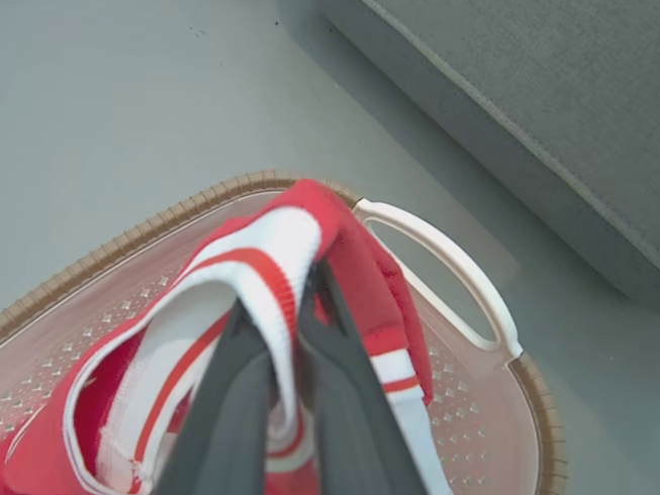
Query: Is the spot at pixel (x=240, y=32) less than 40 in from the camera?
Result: yep
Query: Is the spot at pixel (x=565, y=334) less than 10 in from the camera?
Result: nope
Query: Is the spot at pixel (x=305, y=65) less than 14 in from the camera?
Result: nope
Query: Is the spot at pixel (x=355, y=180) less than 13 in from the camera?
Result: nope
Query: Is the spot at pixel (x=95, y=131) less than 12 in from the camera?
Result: nope
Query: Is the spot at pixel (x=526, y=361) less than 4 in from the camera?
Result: nope
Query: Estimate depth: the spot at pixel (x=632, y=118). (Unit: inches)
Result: approx. 12.8 in
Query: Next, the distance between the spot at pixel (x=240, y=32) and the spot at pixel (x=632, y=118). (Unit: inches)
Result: approx. 15.4 in
